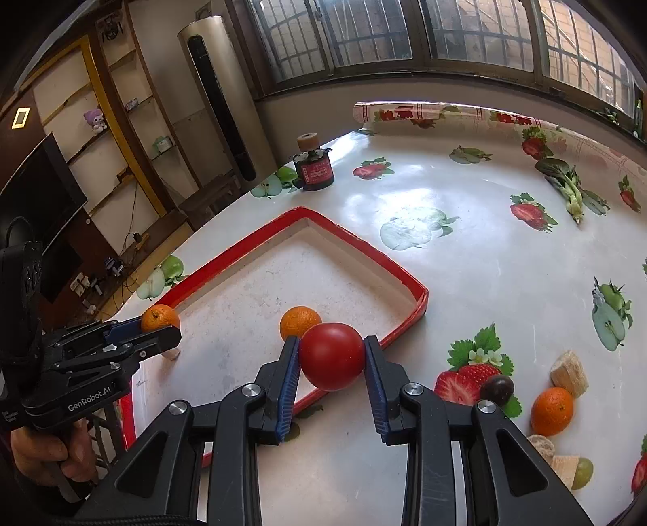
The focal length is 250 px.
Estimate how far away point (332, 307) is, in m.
0.225
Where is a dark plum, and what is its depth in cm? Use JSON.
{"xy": [497, 389], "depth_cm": 12.5}
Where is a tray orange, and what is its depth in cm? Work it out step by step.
Location: (299, 322)
Opposite edges: (280, 334), (313, 309)
Apparent span = √((313 - 280)² + (334 - 309)²) = 41 px
Actual span ≈ 3.3 cm
Distance from the camera = focal length · actual span / apparent span = 250 · 3.3 / 41 = 20.1 cm
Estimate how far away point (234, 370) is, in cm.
20.2
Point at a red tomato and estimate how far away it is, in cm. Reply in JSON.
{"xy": [332, 356], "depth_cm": 10.0}
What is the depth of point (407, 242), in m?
0.263
